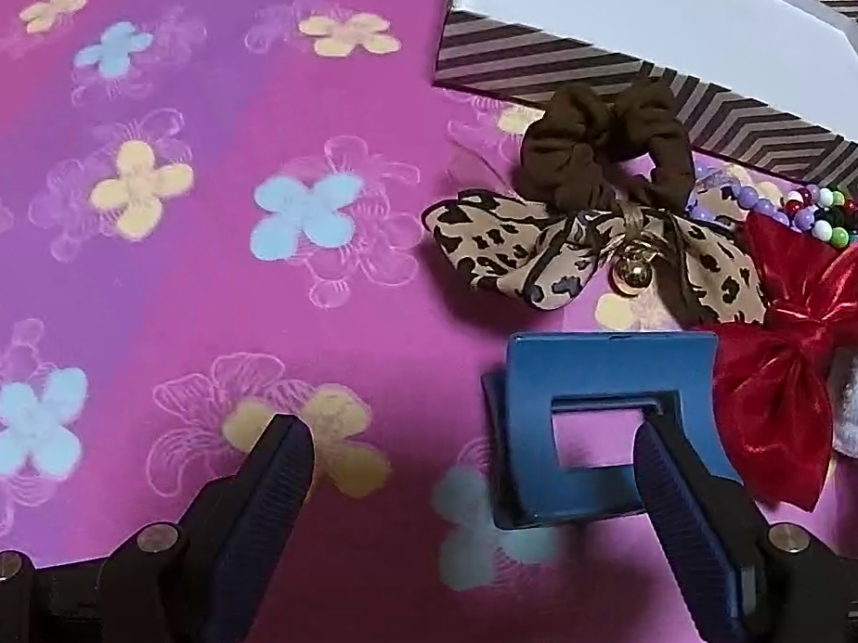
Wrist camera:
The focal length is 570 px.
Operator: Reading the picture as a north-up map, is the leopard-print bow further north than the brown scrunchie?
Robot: no
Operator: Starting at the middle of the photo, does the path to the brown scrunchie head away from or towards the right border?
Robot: towards
